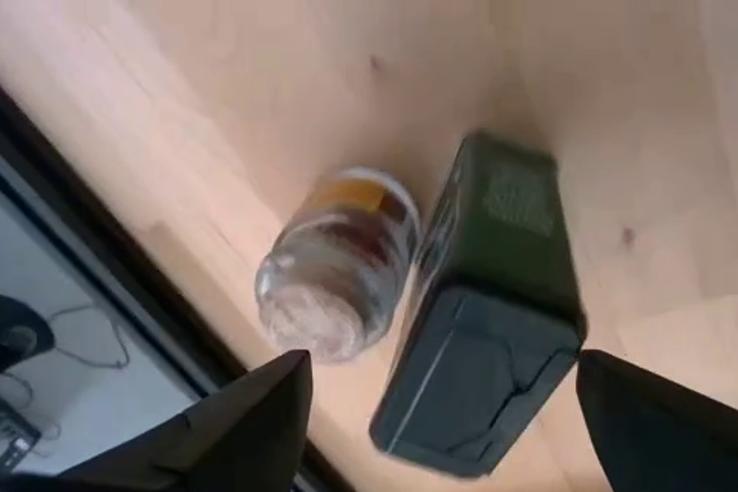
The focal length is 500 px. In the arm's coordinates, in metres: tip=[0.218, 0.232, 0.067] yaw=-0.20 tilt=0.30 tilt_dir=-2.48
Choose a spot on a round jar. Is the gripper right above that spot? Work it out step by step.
Round jar: at (336, 264)
Where the gripper would land: (454, 367)
Offset right in the image ≈ -0.035 m
Offset up in the image ≈ 0.009 m
Image right, in the arm's axes = (cos(yaw), sin(yaw)) = (cos(-0.20), sin(-0.20)) = (0.980, -0.199)
Image up, in the arm's axes = (-sin(yaw), cos(yaw)) = (0.199, 0.980)
Move = offset right * image right + offset up * image up = -0.035 * (0.980, -0.199) + 0.009 * (0.199, 0.980) = (-0.033, 0.016) m
New position = tip + move = (0.218, 0.232) + (-0.033, 0.016) = (0.185, 0.248) m
Distance to move = sqrt((-0.033)^2 + 0.016^2) = 0.037 m
Lined up (within 0.02 m)? 0.037 >= 0.02, so no
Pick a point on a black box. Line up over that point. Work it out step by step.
Black box: at (484, 313)
Where the gripper would land: (454, 367)
Offset right in the image ≈ 0.005 m
Offset up in the image ≈ 0.020 m
Image right, in the arm's axes = (cos(yaw), sin(yaw)) = (cos(-0.20), sin(-0.20)) = (0.980, -0.199)
Image up, in the arm's axes = (-sin(yaw), cos(yaw)) = (0.199, 0.980)
Move = offset right * image right + offset up * image up = 0.005 * (0.980, -0.199) + 0.020 * (0.199, 0.980) = (0.009, 0.019) m
New position = tip + move = (0.218, 0.232) + (0.009, 0.019) = (0.227, 0.251) m
Distance to move = sqrt(0.009^2 + 0.019^2) = 0.021 m
Lined up already (within 0.02 m)? 0.021 >= 0.02, so no
